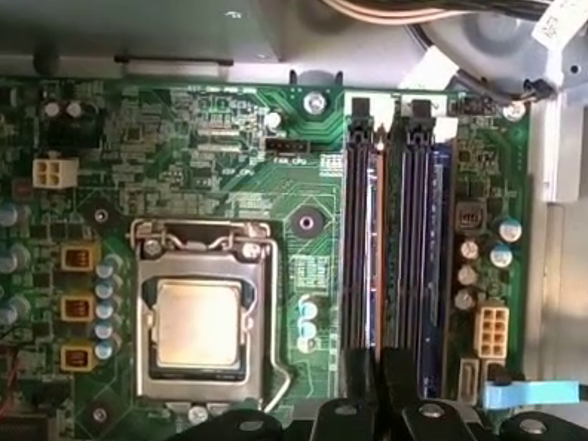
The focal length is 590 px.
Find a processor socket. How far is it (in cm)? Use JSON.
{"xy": [205, 272], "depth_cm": 21.1}
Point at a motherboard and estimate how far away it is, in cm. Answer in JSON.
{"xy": [100, 265], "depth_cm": 20.9}
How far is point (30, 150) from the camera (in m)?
0.212
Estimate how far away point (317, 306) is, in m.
0.216
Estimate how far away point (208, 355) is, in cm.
21.3
